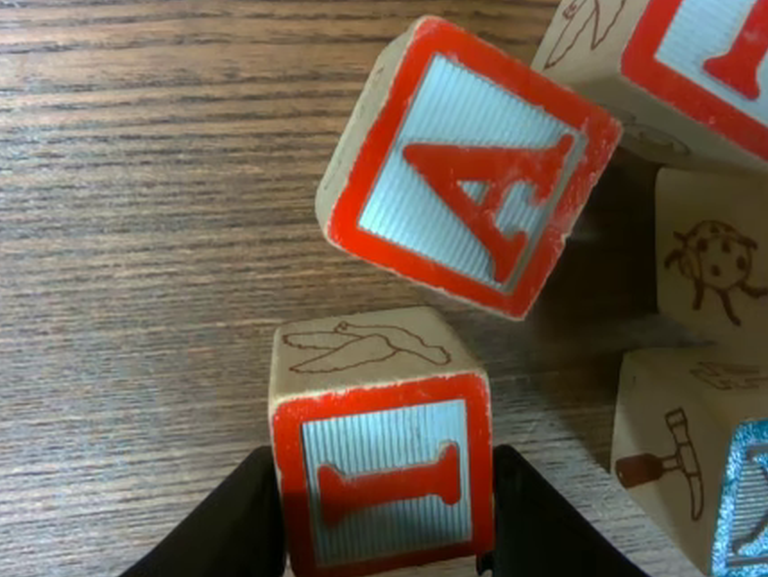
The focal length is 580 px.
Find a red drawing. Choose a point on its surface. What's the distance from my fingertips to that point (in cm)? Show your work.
Where the fingertips would meet: at (384, 477), depth ≈ 9.5 cm
Red drawing: at (349, 493), depth ≈ 8.0 cm
Forward = object depth − fingertip depth = 8.0 − 9.5 = -1.5 cm
Right of the fingertips ≈ -0.5 cm
Down from the fingertips ≈ -0.3 cm
Distance = √(forward² + right² + down²) = √((-1.5)² + (-0.5)² + (-0.3)²) = 1.6 cm
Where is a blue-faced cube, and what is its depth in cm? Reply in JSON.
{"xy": [749, 443], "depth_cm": 8.8}
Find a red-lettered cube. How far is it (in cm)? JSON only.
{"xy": [704, 36], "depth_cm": 7.2}
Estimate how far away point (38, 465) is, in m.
0.10
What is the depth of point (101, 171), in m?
0.09
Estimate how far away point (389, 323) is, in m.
0.10
